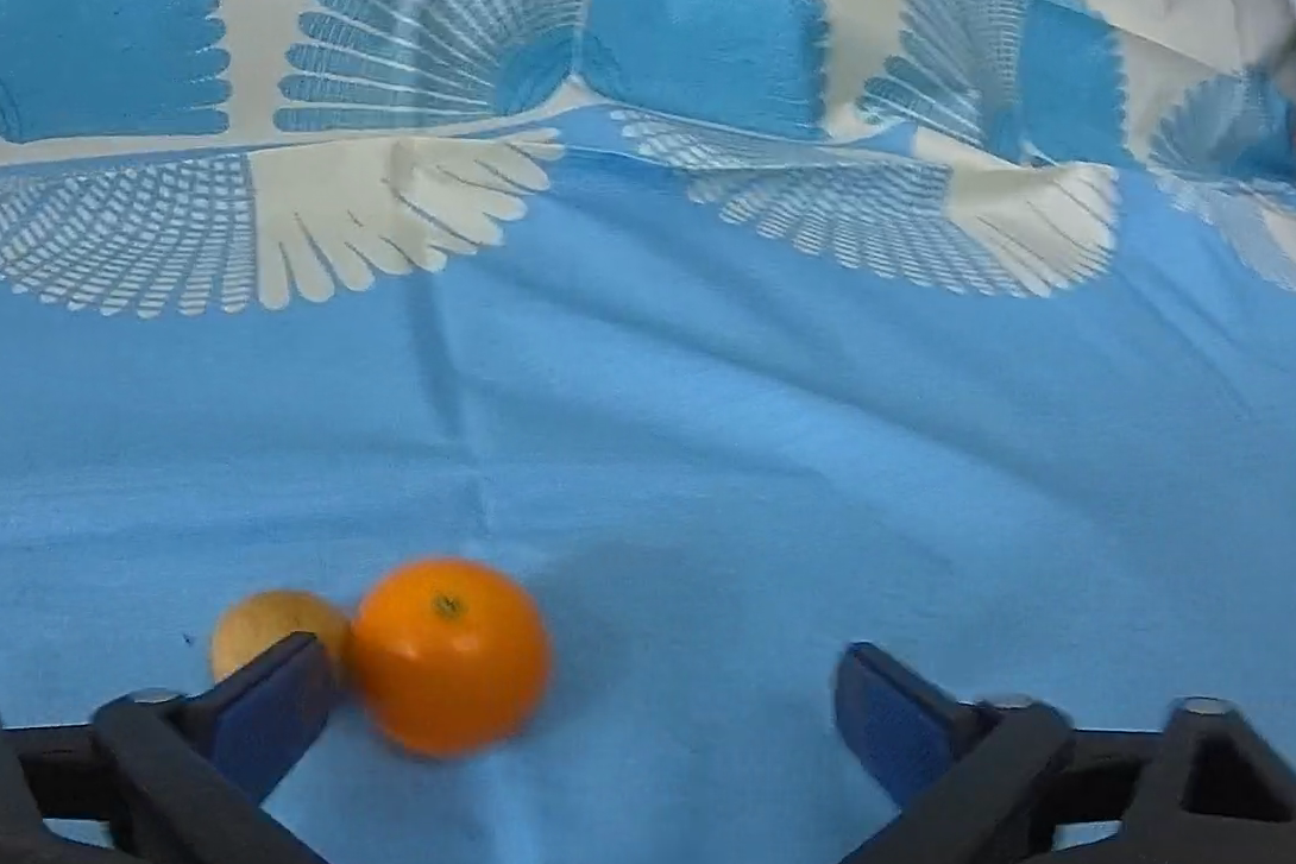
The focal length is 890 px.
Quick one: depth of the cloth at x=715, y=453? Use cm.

22.6 cm

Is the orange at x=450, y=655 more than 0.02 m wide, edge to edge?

yep

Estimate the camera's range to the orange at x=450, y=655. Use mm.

147 mm

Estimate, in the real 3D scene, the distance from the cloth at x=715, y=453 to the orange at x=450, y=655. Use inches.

4.0 in

